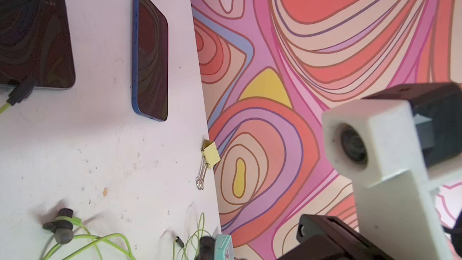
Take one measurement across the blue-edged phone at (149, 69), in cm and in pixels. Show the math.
Real span ≈ 15.0 cm
Edges: (149, 117), (150, 1)
Span in the image = √((150 - 149)² + (117 - 1)²) = 116 px
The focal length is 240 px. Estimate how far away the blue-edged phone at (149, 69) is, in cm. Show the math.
Distance from the camera = focal length · real span / span in the image = 240 · 15.0 / 116 = 31.0 cm
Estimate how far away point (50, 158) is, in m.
0.183
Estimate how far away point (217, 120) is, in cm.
57.4
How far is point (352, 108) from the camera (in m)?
0.116
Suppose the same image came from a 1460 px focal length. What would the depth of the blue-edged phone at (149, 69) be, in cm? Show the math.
Distance from the camera = focal length · real span / span in the image = 1460 · 15.0 / 116 = 188.8 cm
